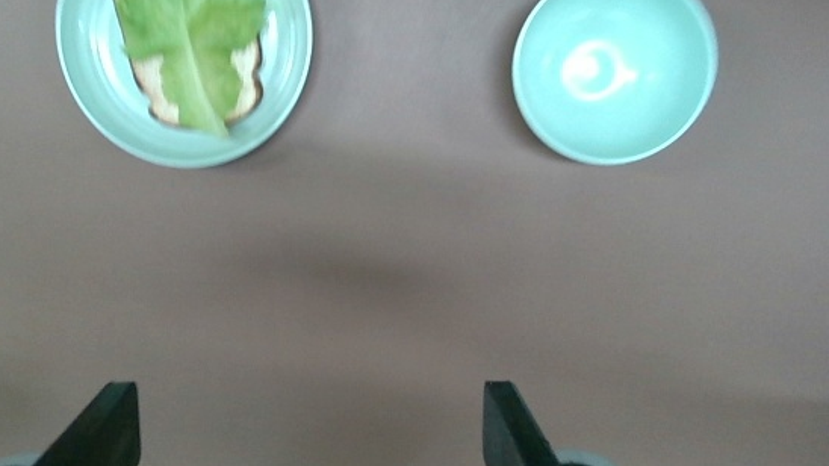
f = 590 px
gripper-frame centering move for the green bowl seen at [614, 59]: 20.9 centimeters to the right, then 12.3 centimeters up.
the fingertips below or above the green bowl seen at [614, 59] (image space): Below.
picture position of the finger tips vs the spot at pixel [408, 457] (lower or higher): Higher.
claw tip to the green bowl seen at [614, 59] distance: 37.5 centimeters.
